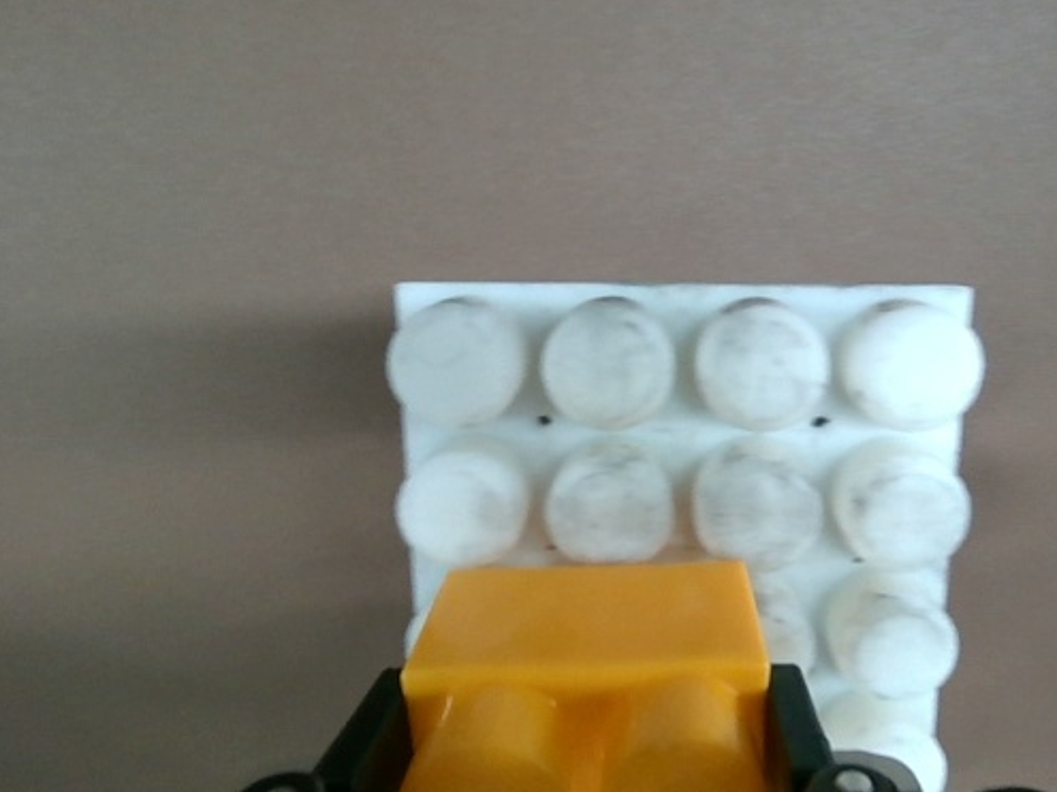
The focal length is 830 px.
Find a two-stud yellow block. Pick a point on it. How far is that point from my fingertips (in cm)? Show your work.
Where the fingertips would meet: at (593, 702), depth ~ 16.4 cm
Two-stud yellow block: at (588, 690), depth ~ 13.8 cm
Ahead = object depth - fingertip depth = 13.8 - 16.4 = -2.6 cm
Right of the fingertips ~ 0.1 cm
Down from the fingertips ~ -1.2 cm
Distance = sqrt(ahead**2 + right**2 + down**2) = sqrt((-2.6)**2 + 0.1**2 + (-1.2)**2) = 2.9 cm
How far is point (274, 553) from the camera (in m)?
0.202
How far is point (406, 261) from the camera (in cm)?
18.8
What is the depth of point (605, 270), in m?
0.187
